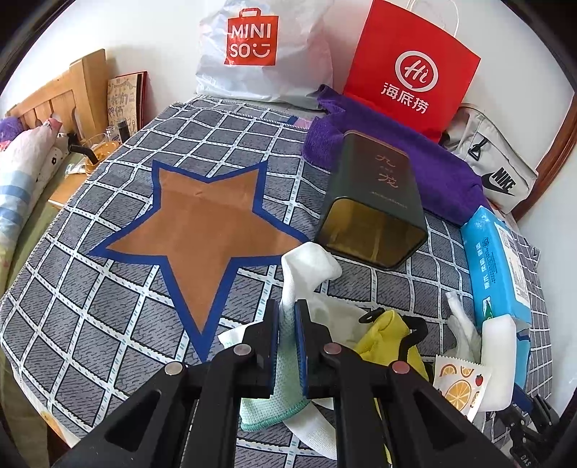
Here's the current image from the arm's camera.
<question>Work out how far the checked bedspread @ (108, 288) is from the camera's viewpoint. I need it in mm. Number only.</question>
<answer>129</answer>
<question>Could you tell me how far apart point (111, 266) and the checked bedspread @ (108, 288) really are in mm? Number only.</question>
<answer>19</answer>
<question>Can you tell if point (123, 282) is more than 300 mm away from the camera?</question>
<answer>no</answer>
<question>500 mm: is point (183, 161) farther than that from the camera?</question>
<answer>no</answer>
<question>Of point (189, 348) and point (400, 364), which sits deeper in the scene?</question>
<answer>point (189, 348)</answer>
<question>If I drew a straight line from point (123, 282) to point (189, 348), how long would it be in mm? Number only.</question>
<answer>75</answer>
